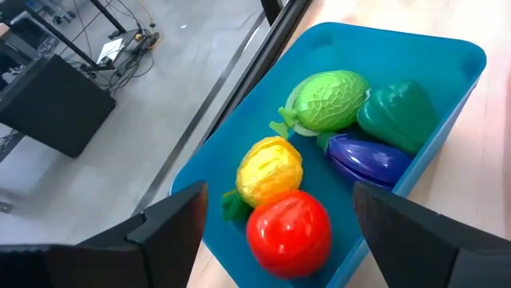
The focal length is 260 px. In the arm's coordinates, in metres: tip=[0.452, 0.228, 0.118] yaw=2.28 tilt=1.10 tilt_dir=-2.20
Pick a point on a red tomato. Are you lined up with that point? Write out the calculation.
Red tomato: at (289, 233)
Going straight down, the gripper lands at: (314, 236)
Offset right in the picture ~ -0.013 m
Offset up in the picture ~ 0.003 m
Picture right, in the arm's axes = (cos(yaw), sin(yaw)) = (cos(2.28), sin(2.28)) = (-0.651, 0.759)
Picture up, in the arm's axes = (-sin(yaw), cos(yaw)) = (-0.759, -0.651)
Move = offset right * picture right + offset up * picture up = -0.013 * (-0.651, 0.759) + 0.003 * (-0.759, -0.651) = (0.006, -0.012) m
Goal = tip + move = (0.452, 0.228) + (0.006, -0.012) = (0.458, 0.216) m
Distance to move = sqrt(0.006**2 + (-0.012)**2) = 0.013 m
Lined up (within 0.02 m)? 0.013 < 0.02, so yes
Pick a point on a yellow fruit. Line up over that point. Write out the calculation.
Yellow fruit: at (270, 170)
Going straight down, the gripper lands at: (314, 236)
Offset right in the picture ~ -0.025 m
Offset up in the picture ~ 0.053 m
Picture right, in the arm's axes = (cos(yaw), sin(yaw)) = (cos(2.28), sin(2.28)) = (-0.651, 0.759)
Picture up, in the arm's axes = (-sin(yaw), cos(yaw)) = (-0.759, -0.651)
Move = offset right * picture right + offset up * picture up = -0.025 * (-0.651, 0.759) + 0.053 * (-0.759, -0.651) = (-0.024, -0.053) m
Goal = tip + move = (0.452, 0.228) + (-0.024, -0.053) = (0.428, 0.175) m
Distance to move = sqrt((-0.024)**2 + (-0.053)**2) = 0.058 m
Already lined up (within 0.02 m)? 0.058 >= 0.02, so no
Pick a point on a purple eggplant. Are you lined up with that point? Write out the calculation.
Purple eggplant: at (369, 160)
Going straight down, the gripper lands at: (314, 236)
Offset right in the picture ~ 0.042 m
Offset up in the picture ~ 0.051 m
Picture right, in the arm's axes = (cos(yaw), sin(yaw)) = (cos(2.28), sin(2.28)) = (-0.651, 0.759)
Picture up, in the arm's axes = (-sin(yaw), cos(yaw)) = (-0.759, -0.651)
Move = offset right * picture right + offset up * picture up = 0.042 * (-0.651, 0.759) + 0.051 * (-0.759, -0.651) = (-0.066, -0.001) m
Goal = tip + move = (0.452, 0.228) + (-0.066, -0.001) = (0.386, 0.227) m
Distance to move = sqrt((-0.066)**2 + (-0.001)**2) = 0.066 m
Lined up (within 0.02 m)? 0.066 >= 0.02, so no
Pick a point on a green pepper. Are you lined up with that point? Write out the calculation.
Green pepper: at (399, 116)
Going straight down, the gripper lands at: (314, 236)
Offset right in the picture ~ 0.069 m
Offset up in the picture ~ 0.073 m
Picture right, in the arm's axes = (cos(yaw), sin(yaw)) = (cos(2.28), sin(2.28)) = (-0.651, 0.759)
Picture up, in the arm's axes = (-sin(yaw), cos(yaw)) = (-0.759, -0.651)
Move = offset right * picture right + offset up * picture up = 0.069 * (-0.651, 0.759) + 0.073 * (-0.759, -0.651) = (-0.100, 0.005) m
Goal = tip + move = (0.452, 0.228) + (-0.100, 0.005) = (0.352, 0.233) m
Distance to move = sqrt((-0.100)**2 + 0.005**2) = 0.100 m
Lined up (within 0.02 m)? 0.100 >= 0.02, so no
